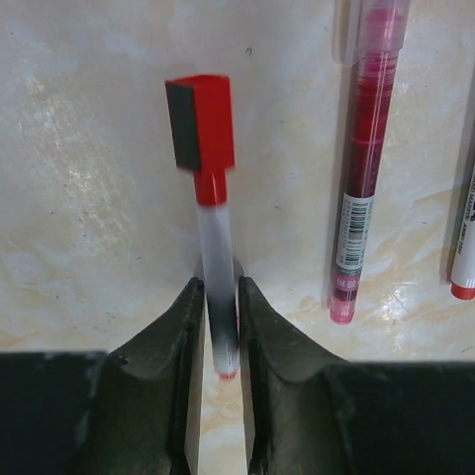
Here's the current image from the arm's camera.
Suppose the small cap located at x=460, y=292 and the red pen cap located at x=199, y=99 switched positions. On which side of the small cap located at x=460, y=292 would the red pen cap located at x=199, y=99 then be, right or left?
right

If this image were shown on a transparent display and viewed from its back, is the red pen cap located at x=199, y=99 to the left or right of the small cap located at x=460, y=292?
right

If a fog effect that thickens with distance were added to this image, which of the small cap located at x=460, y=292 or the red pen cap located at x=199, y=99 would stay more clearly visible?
the red pen cap

